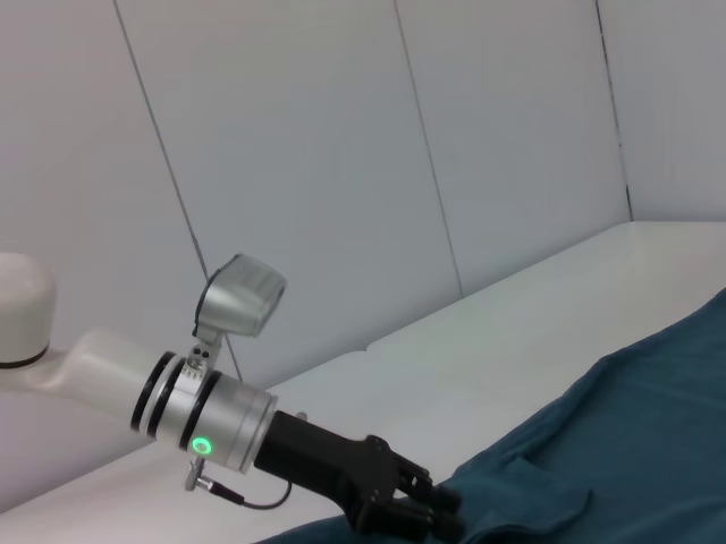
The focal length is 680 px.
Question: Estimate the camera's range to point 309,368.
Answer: 0.943 m.

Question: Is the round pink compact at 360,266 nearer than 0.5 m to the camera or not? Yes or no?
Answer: I don't see any round pink compact in this image.

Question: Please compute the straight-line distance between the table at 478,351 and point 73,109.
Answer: 0.544 m.

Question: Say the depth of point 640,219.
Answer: 1.170 m.

